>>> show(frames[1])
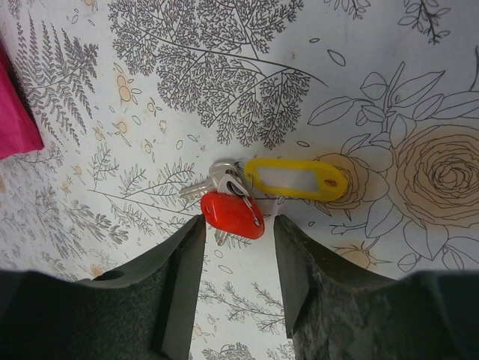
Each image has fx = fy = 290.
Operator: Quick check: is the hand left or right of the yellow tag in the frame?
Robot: Left.
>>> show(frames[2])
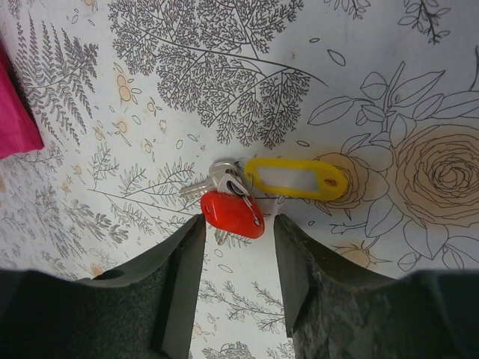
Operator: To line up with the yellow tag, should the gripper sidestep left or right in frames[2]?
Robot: Right.
